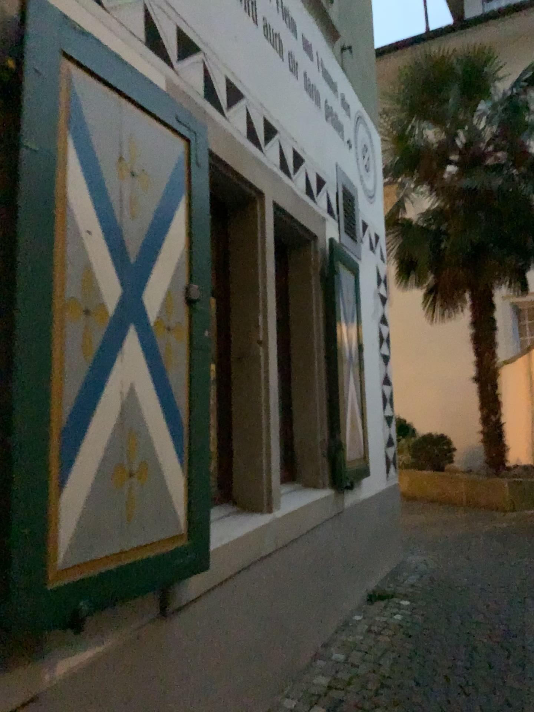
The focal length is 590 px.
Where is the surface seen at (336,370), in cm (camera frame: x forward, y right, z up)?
(382, 46, -14)

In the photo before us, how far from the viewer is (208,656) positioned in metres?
2.12

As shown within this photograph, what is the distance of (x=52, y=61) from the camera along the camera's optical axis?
1475 millimetres

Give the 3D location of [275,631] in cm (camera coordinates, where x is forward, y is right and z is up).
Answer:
(265, 4, -126)

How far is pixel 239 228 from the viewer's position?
9.57 feet

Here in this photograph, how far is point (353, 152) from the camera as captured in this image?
468cm

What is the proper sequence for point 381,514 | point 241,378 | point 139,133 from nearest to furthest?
point 139,133
point 241,378
point 381,514

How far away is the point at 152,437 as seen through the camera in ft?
5.69

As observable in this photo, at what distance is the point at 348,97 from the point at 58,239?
3.98m

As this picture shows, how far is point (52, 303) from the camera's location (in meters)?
1.43

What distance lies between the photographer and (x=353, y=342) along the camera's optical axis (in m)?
4.10

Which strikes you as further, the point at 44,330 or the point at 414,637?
the point at 414,637

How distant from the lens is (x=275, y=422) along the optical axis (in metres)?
2.84

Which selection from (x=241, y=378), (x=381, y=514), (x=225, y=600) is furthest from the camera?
(x=381, y=514)

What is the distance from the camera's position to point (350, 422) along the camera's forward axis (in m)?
3.93

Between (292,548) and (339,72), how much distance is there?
3.61 metres

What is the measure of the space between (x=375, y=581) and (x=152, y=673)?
2.57 meters

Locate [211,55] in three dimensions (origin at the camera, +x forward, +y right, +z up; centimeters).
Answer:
(247, -23, 122)

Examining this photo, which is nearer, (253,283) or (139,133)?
(139,133)

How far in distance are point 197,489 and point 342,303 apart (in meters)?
2.37

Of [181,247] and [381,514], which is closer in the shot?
[181,247]

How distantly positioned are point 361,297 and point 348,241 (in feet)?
1.38

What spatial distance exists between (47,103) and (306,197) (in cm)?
222
